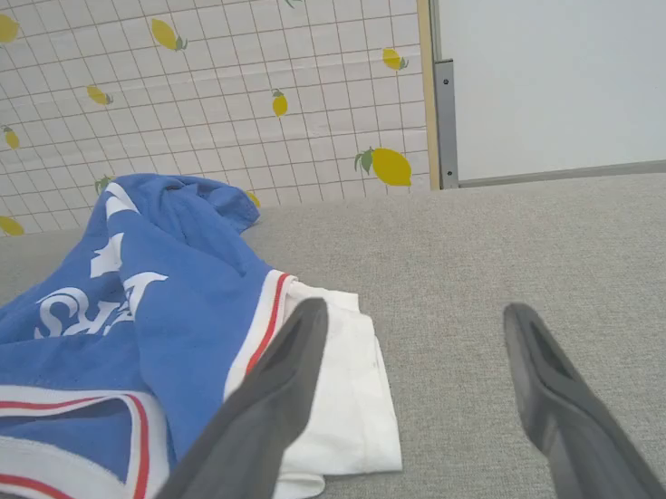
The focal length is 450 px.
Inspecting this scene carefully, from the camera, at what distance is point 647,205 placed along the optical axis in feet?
1.189

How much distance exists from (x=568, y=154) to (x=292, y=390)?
115.7cm

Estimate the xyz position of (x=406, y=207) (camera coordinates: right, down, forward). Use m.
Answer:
(0.073, -0.040, 0.433)

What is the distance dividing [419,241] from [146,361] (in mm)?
214

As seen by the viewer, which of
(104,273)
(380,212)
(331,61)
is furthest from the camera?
(331,61)

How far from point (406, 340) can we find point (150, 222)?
9.16 inches

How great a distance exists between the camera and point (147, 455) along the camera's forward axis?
22.6 cm

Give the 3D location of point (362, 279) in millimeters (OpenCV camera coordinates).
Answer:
(23, 22, 329)

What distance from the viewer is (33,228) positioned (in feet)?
3.789

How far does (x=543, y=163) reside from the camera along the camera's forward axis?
41.87 inches

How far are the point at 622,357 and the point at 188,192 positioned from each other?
1.195 ft

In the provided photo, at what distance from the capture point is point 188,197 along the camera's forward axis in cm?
40.6

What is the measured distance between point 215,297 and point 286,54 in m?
0.692

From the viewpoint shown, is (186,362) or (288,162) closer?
(186,362)

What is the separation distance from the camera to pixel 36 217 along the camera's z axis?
45.19 inches

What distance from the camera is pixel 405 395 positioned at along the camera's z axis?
0.762ft

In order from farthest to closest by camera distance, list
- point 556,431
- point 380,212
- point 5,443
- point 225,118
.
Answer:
point 225,118
point 380,212
point 5,443
point 556,431

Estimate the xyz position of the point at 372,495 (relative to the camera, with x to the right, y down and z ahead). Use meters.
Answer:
(0.018, 0.110, 0.193)

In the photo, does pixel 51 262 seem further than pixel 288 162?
No

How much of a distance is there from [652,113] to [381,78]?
26.03 inches

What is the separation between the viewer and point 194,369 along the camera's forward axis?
0.835 ft

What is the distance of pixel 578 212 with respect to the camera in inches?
14.49
